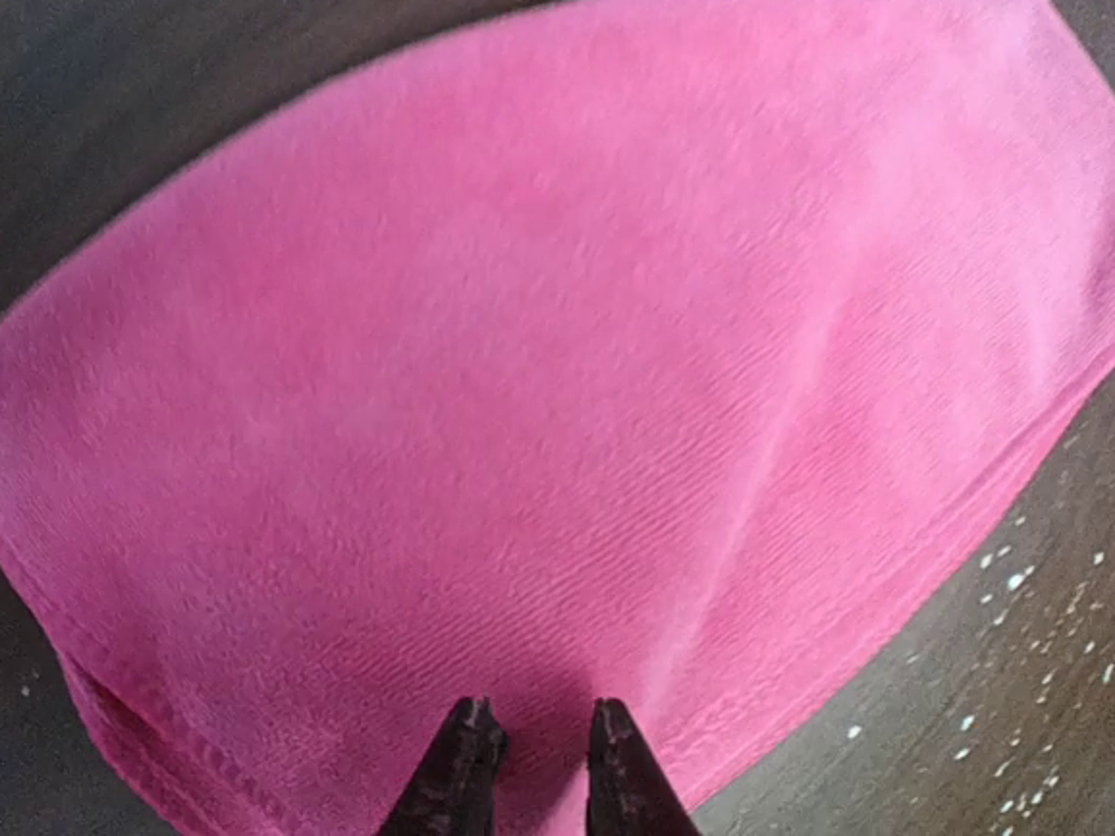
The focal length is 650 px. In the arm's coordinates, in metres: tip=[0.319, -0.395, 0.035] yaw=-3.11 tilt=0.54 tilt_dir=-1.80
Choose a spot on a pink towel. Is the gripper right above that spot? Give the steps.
Pink towel: at (616, 344)
Where the gripper would land: (530, 709)
Error right in the image ≈ 0.014 m
Error up in the image ≈ 0.063 m
Image right, in the arm's axes = (cos(yaw), sin(yaw)) = (cos(-3.11), sin(-3.11)) = (-1.000, -0.032)
Image up, in the arm's axes = (-sin(yaw), cos(yaw)) = (0.032, -1.000)
Move = error right × image right + error up × image up = 0.014 × (-1.000, -0.032) + 0.063 × (0.032, -1.000) = (-0.012, -0.063) m
Target = tip + move = (0.319, -0.395) + (-0.012, -0.063) = (0.307, -0.458) m
Distance to move = √((-0.012)² + (-0.063)²) = 0.064 m
Lined up (within 0.02 m)? 0.064 ≥ 0.02, so no
